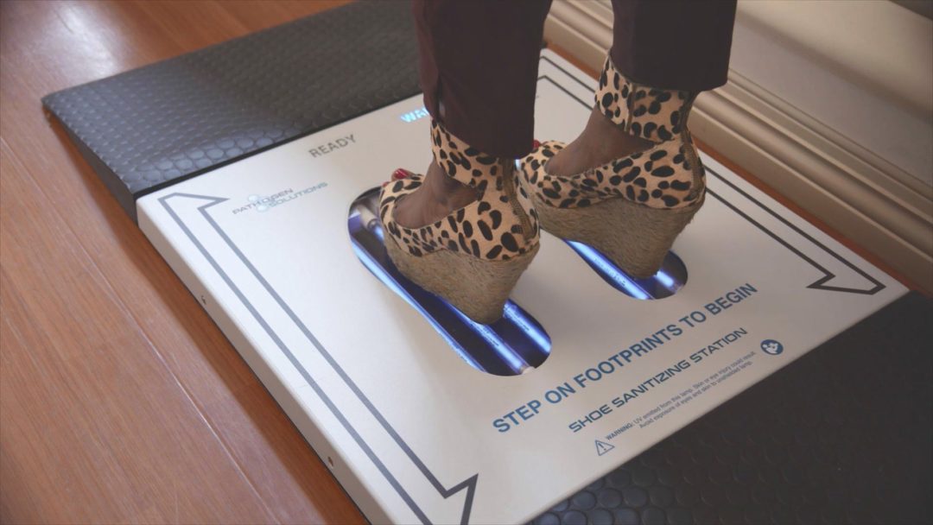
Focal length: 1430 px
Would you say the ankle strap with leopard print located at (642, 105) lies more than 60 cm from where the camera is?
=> yep
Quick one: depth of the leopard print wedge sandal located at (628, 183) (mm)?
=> 1471 mm
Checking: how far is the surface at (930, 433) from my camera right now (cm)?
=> 143.7 cm
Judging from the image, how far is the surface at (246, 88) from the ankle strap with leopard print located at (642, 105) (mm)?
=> 631 mm
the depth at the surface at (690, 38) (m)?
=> 1.342 m
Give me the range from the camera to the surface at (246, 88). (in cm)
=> 183.8 cm
